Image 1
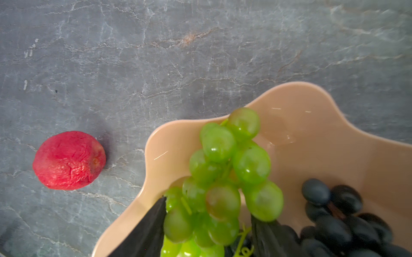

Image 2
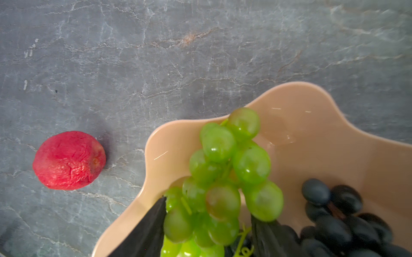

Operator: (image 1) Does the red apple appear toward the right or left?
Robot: left
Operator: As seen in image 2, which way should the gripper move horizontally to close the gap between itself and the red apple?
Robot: left
